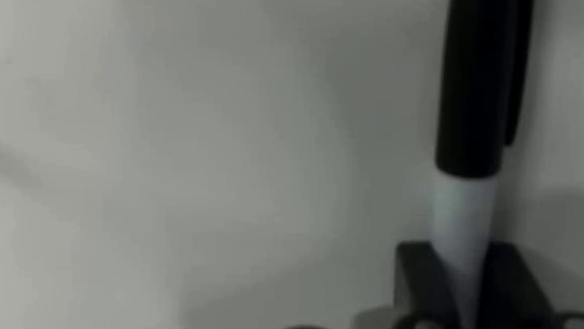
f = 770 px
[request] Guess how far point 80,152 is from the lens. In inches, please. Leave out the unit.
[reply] 6.9
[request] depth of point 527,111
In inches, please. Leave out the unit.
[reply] 6.4
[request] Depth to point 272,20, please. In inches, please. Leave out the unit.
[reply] 6.3
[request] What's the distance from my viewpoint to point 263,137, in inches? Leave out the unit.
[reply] 6.7
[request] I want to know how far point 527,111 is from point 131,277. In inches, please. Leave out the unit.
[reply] 3.9
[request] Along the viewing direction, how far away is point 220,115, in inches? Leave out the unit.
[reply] 6.7
